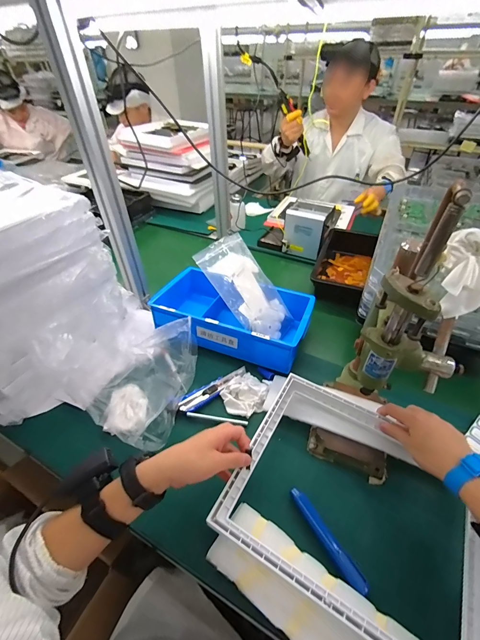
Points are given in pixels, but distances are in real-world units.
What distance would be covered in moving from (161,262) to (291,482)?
86.4cm

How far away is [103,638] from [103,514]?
16.01 inches

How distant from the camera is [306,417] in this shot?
52.5cm

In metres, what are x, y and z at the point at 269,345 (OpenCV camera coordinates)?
(0.061, 0.052, 0.600)

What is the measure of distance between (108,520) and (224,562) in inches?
6.30

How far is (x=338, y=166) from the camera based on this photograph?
1283 millimetres

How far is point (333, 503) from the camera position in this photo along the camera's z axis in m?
0.473

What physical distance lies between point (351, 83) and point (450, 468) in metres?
1.296

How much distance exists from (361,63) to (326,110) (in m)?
0.184

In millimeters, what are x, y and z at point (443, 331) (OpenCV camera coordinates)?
(279, 15, 405)

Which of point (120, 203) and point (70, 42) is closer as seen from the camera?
point (70, 42)

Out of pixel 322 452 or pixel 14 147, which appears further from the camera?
pixel 14 147

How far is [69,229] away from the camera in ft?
1.760

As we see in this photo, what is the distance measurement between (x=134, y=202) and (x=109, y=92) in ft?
1.997

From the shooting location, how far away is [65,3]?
432 millimetres

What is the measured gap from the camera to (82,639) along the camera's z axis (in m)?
0.549

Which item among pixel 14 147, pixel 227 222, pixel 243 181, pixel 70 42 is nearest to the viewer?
pixel 70 42

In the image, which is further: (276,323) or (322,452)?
(276,323)

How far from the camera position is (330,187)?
133.0cm

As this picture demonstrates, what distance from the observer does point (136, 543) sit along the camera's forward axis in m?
0.642

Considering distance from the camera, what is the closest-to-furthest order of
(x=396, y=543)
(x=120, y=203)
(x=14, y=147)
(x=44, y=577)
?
(x=44, y=577) < (x=396, y=543) < (x=120, y=203) < (x=14, y=147)

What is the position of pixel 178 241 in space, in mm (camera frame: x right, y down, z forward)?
(-237, -306, 1147)

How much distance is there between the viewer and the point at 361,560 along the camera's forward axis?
419 millimetres
